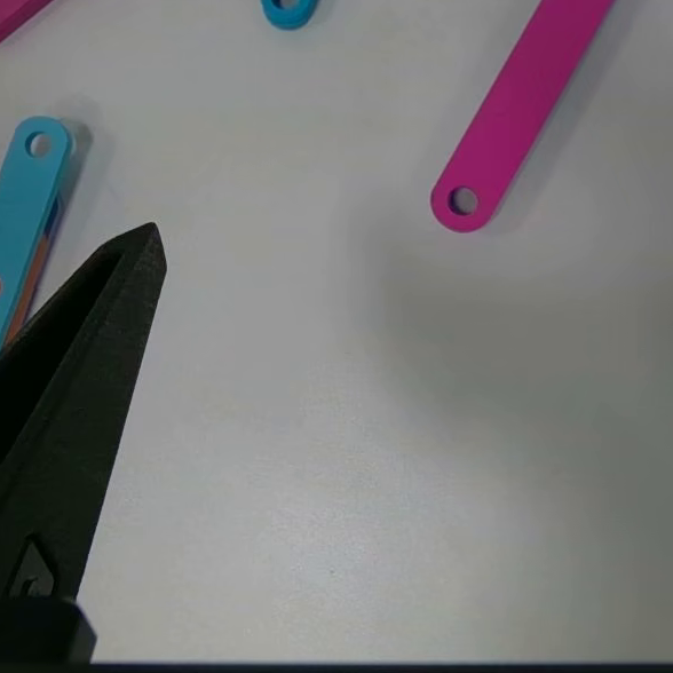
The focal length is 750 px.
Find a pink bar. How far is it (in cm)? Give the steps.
Location: (531, 81)
Edge pixels: (521, 35), (576, 66)
Size in the image = sqrt((576 - 521)**2 + (66 - 35)**2) = 63 px
Actual size ~ 2.0 cm
Distance = focal length * actual size / size in the image = 750 * 2.0 / 63 = 23.8 cm
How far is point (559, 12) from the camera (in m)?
0.232
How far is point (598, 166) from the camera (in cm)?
23.6
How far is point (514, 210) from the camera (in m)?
0.237
